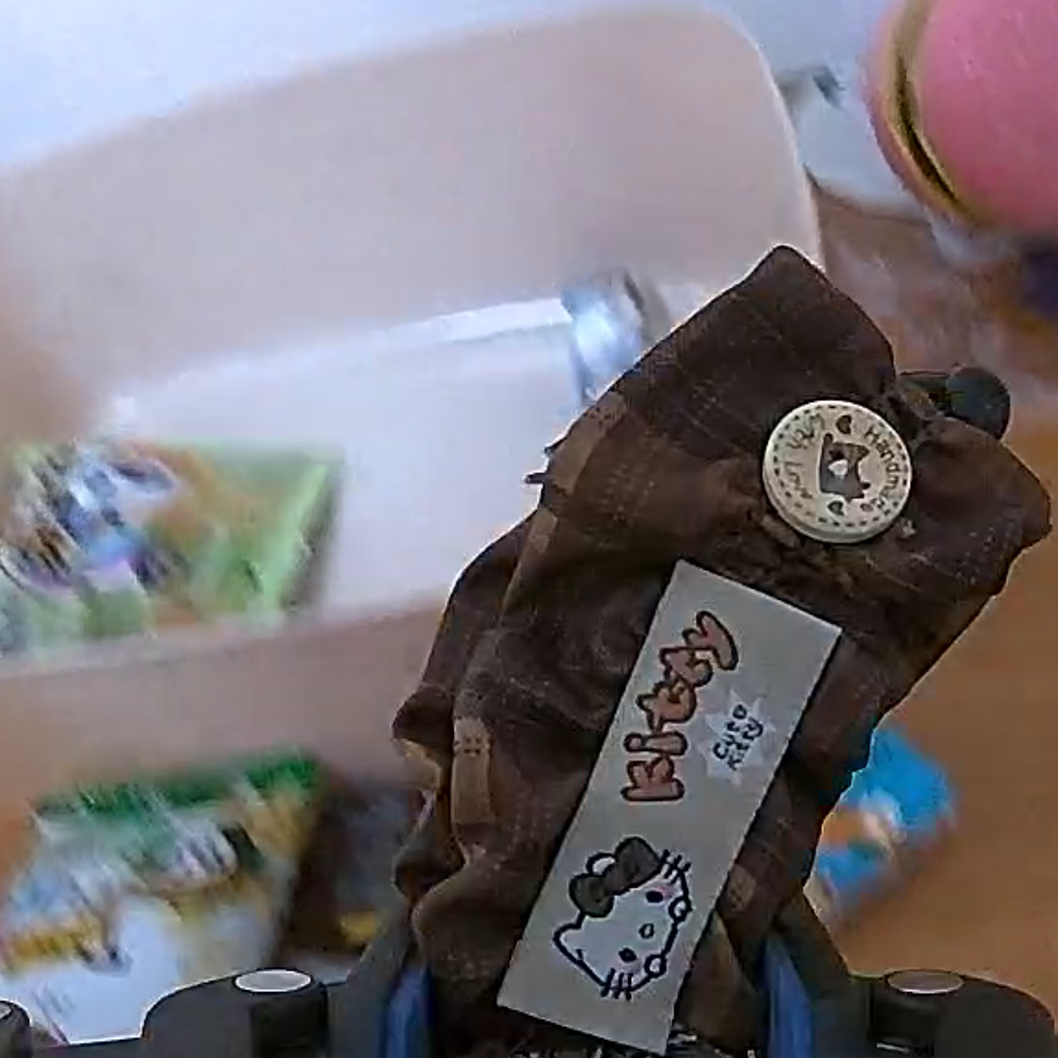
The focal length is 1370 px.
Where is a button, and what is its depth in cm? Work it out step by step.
Location: (831, 458)
Edge pixels: (763, 472), (911, 472)
Apparent size = 911 - 763 = 148 px
Actual size ≈ 1.1 cm
Depth = focal length × actual size / apparent size = 1370 × 1.1 / 148 = 10.2 cm
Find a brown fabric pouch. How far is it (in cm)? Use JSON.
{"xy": [658, 475], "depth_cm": 10.4}
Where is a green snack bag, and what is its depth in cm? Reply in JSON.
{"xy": [124, 534], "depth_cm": 44.3}
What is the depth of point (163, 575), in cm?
43.2
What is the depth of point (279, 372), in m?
0.484
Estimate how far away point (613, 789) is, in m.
0.105
